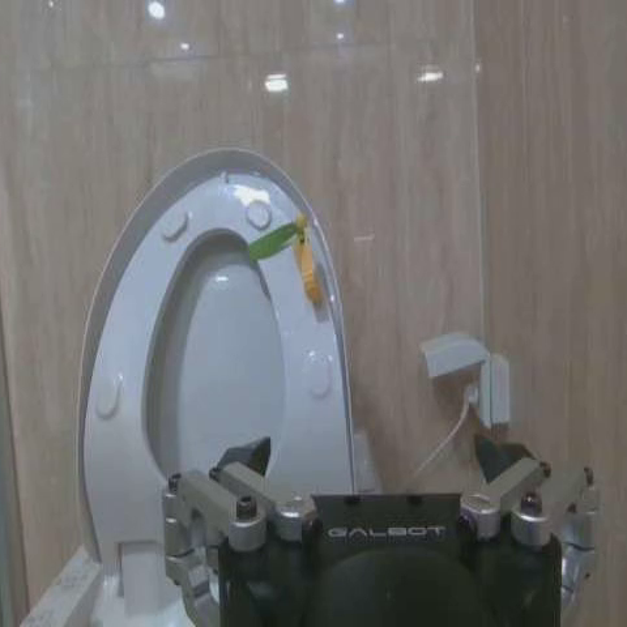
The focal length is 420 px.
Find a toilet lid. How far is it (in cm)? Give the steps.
Location: (210, 355)
Edges: (82, 367), (344, 342)
Size in pixels = sqrt((344 - 82)**2 + (367 - 342)**2) = 263 px
Physical size ~ 37.1 cm
Depth = focal length * physical size / size in pixels = 420 * 37.1 / 263 = 59.2 cm
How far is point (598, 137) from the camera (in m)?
0.493
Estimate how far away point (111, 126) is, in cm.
90.9
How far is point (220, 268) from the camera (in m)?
0.663
